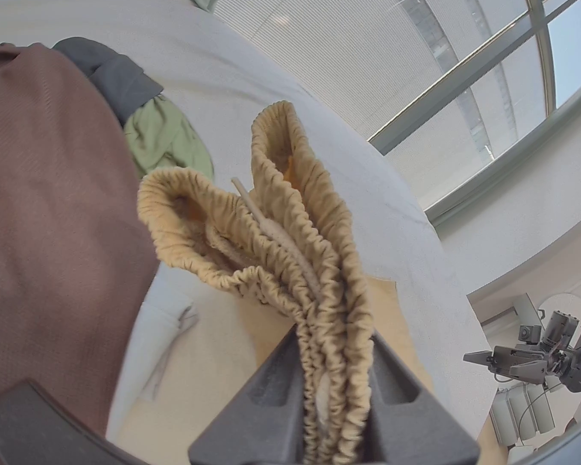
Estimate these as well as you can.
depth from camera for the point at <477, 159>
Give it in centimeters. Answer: That's 144.6 cm.
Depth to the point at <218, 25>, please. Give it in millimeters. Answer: Looks like 621 mm.
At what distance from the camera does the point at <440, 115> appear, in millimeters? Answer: 1161 mm or so.
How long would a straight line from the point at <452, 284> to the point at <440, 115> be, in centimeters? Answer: I get 114.3 cm.
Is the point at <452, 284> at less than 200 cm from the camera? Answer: yes
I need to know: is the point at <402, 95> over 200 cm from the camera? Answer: no
